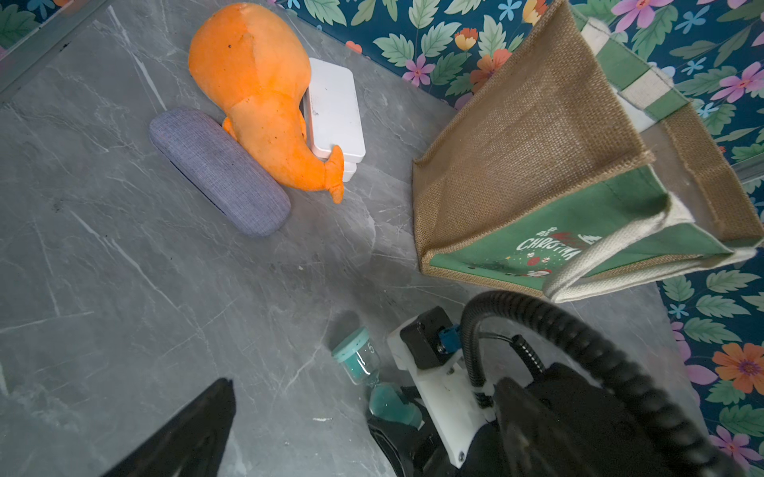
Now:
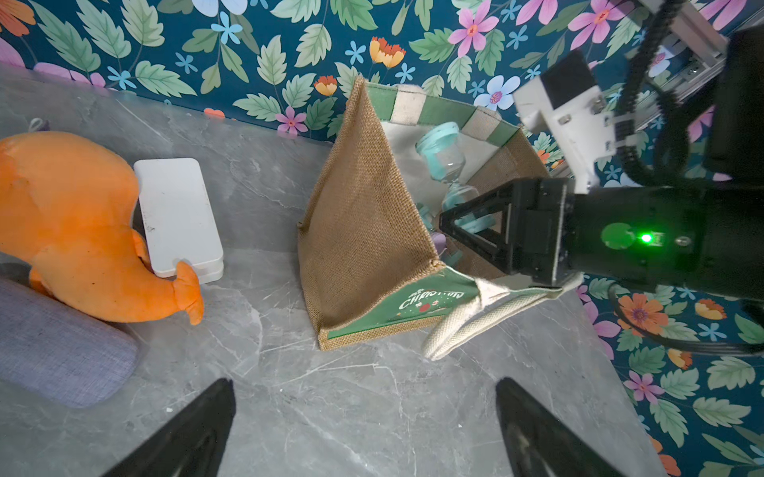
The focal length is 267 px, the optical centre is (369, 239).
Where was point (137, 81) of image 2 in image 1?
[303, 2]
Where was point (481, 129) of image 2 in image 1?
[645, 94]
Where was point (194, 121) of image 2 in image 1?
[340, 48]
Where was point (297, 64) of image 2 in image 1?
[447, 11]
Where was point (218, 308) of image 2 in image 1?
[343, 204]
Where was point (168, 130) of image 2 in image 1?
[320, 48]
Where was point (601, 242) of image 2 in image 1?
moved
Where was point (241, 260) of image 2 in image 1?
[364, 173]
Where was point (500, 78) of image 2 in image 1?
[652, 64]
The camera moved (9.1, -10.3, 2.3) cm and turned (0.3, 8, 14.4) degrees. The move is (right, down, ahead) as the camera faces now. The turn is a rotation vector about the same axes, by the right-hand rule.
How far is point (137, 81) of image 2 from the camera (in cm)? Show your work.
In image 1: (303, 2)
Lens distortion: small, but non-square pixels can throw off triangulation
Depth by eye ~ 40.7 cm
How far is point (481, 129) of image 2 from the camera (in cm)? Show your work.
In image 1: (645, 94)
Lens distortion: small
With the camera's turn undone = (645, 94) rotated by (-0.3, -8, -14.4) degrees = (539, 59)
Parallax in y = 59 - 129 = -70 px
Pixels from centre = 59 - 239 = -180 px
Depth = (focal length * move down - pixels from centre * move ahead) / parallax = (267 * (-10.3) - (-180) * 2.3) / (-70) = (-2750.1 - (-414)) / (-70) = -2336.1 / (-70) = 33.4 cm
